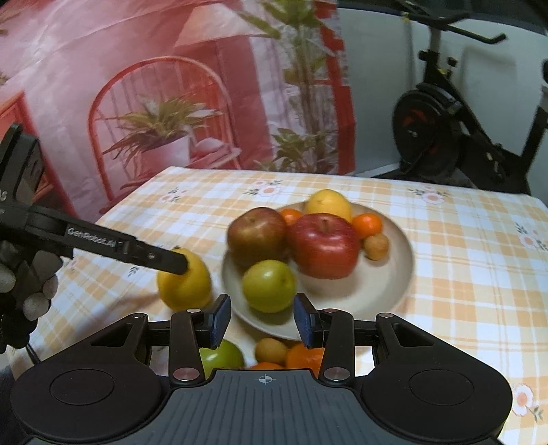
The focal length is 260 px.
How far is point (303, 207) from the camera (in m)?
0.32
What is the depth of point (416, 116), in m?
1.00
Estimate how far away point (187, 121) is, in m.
0.64
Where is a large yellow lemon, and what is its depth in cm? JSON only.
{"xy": [184, 282], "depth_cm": 22.6}
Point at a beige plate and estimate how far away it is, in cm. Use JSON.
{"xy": [394, 274], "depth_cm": 22.7}
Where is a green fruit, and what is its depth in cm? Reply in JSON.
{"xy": [220, 356], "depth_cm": 16.0}
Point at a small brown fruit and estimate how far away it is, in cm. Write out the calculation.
Location: (376, 245)
Edges: (376, 234), (376, 261)
Size in the image = 261 − 234 = 27 px
Real size ≈ 2.7 cm
Distance from the camera = focal length × real size ÷ size in the image = 260 × 2.7 ÷ 27 = 26.0 cm
